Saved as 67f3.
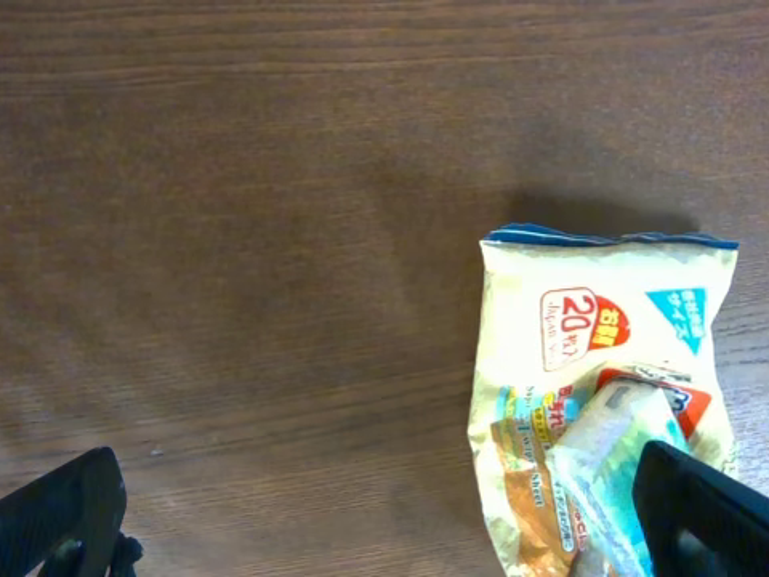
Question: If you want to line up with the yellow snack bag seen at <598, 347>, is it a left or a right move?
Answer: Right.

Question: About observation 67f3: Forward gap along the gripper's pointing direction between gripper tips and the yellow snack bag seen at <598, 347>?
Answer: ~0.110 m.

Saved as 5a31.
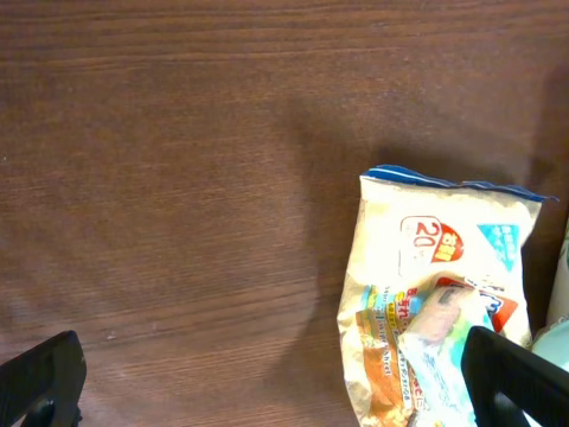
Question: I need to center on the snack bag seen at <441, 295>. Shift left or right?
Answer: Right.

